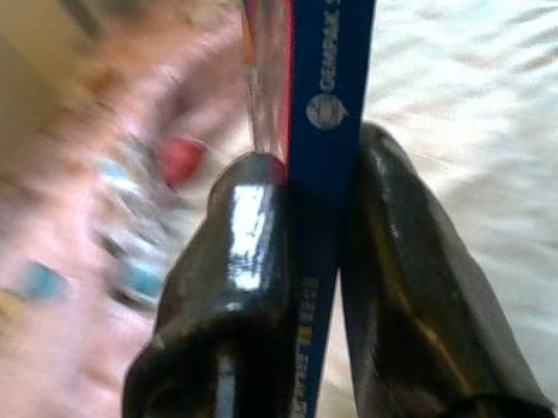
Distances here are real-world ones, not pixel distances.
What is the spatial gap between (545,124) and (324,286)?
12.35 inches

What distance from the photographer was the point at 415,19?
1.871 ft

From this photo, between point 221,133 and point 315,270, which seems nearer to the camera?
point 315,270

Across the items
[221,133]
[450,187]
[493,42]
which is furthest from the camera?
[221,133]

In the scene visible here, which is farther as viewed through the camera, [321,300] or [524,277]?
[524,277]

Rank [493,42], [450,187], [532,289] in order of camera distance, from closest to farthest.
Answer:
[532,289], [450,187], [493,42]

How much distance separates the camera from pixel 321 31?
0.062 meters

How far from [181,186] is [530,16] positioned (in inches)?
15.18

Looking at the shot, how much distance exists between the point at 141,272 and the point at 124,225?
0.175 feet

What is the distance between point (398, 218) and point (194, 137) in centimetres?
54.1

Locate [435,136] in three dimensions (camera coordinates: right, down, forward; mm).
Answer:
(126, -58, 389)

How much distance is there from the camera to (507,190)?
1.004 feet

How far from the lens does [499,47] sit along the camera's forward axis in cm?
43.5

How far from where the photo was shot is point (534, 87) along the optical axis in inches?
14.47

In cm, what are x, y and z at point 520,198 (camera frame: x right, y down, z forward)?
(15.1, -0.7, 29.7)

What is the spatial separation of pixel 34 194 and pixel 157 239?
0.470 meters

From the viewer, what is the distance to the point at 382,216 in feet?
0.212

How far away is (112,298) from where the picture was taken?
1.293 ft

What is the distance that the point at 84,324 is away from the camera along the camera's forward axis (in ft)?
1.255

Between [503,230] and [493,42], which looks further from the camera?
[493,42]

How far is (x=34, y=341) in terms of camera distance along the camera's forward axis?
0.398 m

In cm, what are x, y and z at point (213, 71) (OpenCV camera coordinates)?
(-8.2, -17.1, 61.4)
